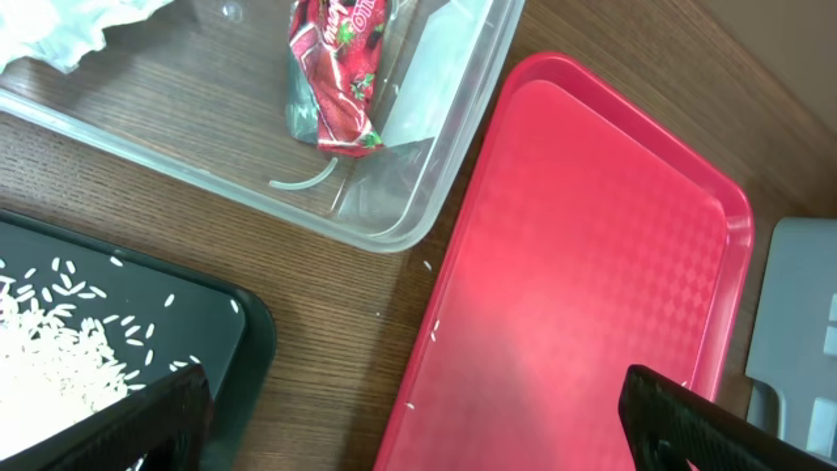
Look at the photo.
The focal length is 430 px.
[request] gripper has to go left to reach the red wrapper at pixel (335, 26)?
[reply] Yes.
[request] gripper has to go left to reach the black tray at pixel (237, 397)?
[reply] Yes.
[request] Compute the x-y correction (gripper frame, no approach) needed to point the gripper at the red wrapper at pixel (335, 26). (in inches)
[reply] 1.5 left, then 2.9 up
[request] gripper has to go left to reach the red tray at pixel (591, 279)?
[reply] No.
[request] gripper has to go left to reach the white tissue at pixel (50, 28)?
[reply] Yes.
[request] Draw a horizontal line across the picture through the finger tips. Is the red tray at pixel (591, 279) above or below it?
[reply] Above.
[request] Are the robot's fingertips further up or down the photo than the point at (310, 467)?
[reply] Up.
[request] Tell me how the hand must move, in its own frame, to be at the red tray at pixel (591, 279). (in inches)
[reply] 5.1 right, then 3.8 down, then 7.9 forward
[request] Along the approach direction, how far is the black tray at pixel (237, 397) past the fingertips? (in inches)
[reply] 3.3
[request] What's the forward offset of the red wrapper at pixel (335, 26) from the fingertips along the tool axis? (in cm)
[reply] 15.3
